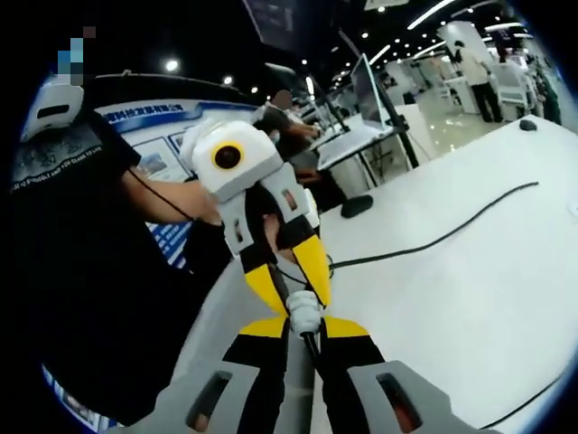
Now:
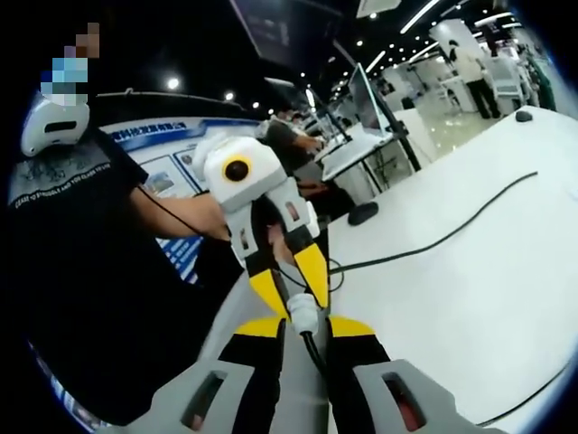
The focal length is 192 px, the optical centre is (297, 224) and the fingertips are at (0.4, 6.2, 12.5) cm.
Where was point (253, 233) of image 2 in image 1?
[247, 224]
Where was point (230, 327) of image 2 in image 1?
[218, 315]
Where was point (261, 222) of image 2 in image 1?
[256, 212]
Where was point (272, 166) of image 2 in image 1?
[267, 153]
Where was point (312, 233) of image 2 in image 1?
[312, 224]
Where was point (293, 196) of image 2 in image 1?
[291, 184]
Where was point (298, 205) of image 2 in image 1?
[296, 193]
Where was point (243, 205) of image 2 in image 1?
[236, 194]
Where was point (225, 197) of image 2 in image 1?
[216, 185]
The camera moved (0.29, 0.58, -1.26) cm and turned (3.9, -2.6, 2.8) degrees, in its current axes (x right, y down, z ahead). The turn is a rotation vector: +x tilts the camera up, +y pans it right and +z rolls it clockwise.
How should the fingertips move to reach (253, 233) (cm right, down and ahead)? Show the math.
In image 1: (247, 224)
Lens distortion: small
Corrected for the turn = (247, 224) rotated by (-3.9, 2.6, -2.8) degrees = (256, 239)
Parallax in y = 239 − 233 = 6 px, too small to triangulate
Depth ≈ 17.4 cm
Right of the camera = (x − centre x) × depth / focal length = (253 − 297) × 17.4 / 192 = -4.0 cm
Down from the camera = (y − centre y) × depth / focal length = (233 − 224) × 17.4 / 192 = 0.8 cm
Offset = (right, down, depth) − fingertips = (-4.0, 0.8, 17.4) − (0.4, 6.2, 12.5) = (-4.4, -5.4, 4.9) cm
Is that point where the fingertips would close? no
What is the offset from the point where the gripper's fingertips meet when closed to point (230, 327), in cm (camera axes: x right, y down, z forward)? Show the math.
In image 1: (218, 315)
Lens distortion: too large to triangulate
Depth ≈ 26.1 cm
Right of the camera ≈ -10.6 cm
Down from the camera ≈ 16.5 cm
Offset = (right, down, depth) − fingertips = (-10.6, 16.5, 26.1) − (0.4, 6.2, 12.5) = (-11.0, 10.3, 13.6) cm
Is that point where the fingertips would close? no
